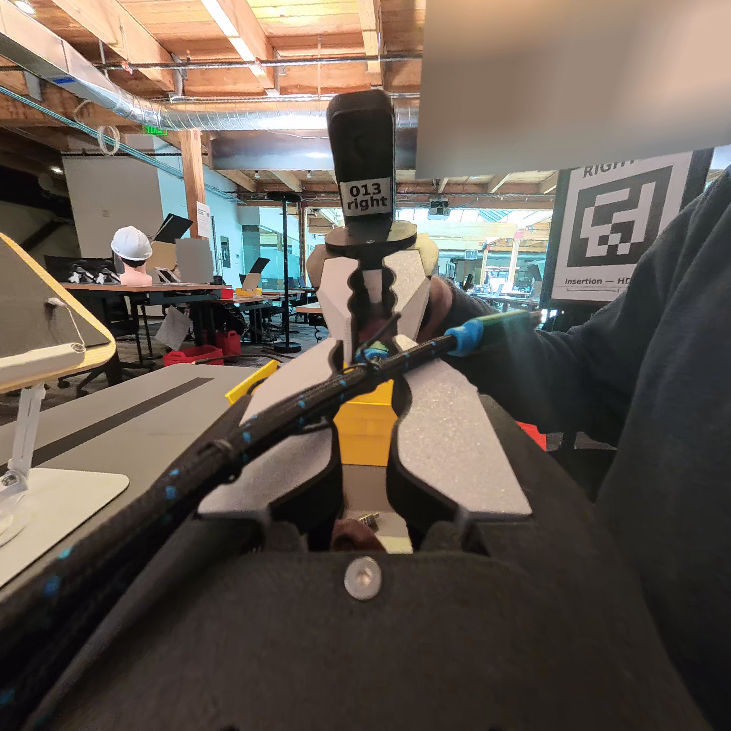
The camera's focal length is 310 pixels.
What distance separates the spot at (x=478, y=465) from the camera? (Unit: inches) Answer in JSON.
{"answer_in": 2.8}
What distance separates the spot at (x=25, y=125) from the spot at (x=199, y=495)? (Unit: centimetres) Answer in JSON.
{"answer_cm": 697.8}
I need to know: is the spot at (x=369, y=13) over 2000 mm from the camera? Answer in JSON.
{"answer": true}
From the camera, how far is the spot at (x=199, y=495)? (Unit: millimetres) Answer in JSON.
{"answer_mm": 60}
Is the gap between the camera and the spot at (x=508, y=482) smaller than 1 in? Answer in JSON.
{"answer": false}
